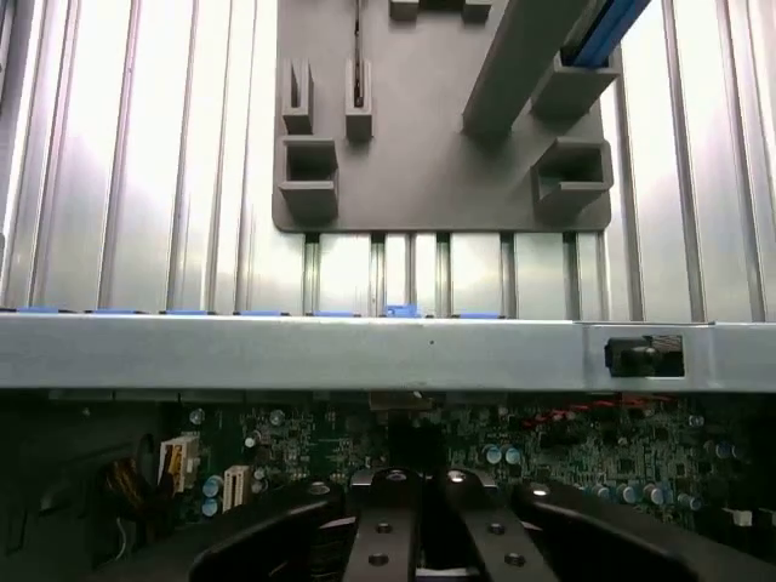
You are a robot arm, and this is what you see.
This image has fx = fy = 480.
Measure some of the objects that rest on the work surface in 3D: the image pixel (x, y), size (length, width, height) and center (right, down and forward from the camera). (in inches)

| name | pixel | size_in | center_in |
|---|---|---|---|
| gray plastic tool holder | [308, 189] | [1.4, 1.2, 1.7] | [-1.7, -2.4, 10.8] |
| gray plastic tool holder | [358, 119] | [1.6, 0.6, 1.2] | [-0.7, -4.5, 11.5] |
| gray plastic tool holder | [574, 172] | [1.4, 1.3, 1.8] | [4.1, -2.4, 11.0] |

